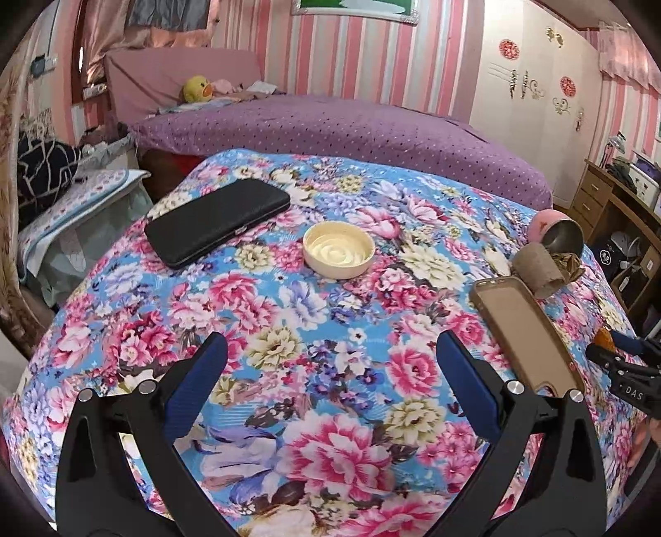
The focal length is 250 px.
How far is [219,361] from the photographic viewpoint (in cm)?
9.6

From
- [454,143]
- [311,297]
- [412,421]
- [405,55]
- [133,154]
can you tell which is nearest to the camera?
[412,421]

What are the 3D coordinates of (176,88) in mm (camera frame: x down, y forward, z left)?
(-1212, 1215, 1067)

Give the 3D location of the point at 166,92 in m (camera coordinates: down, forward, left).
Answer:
(-1.132, 1.143, 1.086)

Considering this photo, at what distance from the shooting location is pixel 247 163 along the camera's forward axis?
0.364 m

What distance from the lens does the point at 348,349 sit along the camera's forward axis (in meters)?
0.159

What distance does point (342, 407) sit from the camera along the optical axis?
0.127 meters

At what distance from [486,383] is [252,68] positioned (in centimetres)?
309.1

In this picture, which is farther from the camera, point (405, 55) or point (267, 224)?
point (405, 55)

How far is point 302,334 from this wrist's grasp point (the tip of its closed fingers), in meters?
0.040

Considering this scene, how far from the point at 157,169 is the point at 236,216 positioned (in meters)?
1.196

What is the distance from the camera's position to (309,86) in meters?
2.347

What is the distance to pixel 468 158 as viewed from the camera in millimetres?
799

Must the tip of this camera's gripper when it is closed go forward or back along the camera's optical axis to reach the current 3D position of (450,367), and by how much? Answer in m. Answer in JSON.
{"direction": "back", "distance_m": 0.039}

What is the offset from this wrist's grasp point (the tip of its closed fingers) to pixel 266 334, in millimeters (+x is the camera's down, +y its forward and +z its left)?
(12, 29, 42)

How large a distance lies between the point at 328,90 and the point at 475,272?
2856mm

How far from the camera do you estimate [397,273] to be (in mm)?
217

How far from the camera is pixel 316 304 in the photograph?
18.5 centimetres

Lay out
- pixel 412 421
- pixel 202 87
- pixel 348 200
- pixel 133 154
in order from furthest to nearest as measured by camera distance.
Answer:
pixel 202 87, pixel 133 154, pixel 348 200, pixel 412 421

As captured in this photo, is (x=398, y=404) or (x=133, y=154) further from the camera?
(x=133, y=154)

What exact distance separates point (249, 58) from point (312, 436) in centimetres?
310.5

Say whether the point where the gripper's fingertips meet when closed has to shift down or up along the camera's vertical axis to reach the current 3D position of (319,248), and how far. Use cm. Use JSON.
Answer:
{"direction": "up", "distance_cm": 4.8}

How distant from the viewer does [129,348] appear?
127 mm

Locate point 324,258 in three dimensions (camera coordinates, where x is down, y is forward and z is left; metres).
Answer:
(-0.004, 0.216, 0.004)

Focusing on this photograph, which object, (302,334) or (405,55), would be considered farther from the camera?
(405,55)

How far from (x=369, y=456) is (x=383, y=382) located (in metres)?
0.048

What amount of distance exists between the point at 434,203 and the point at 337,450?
0.303 metres
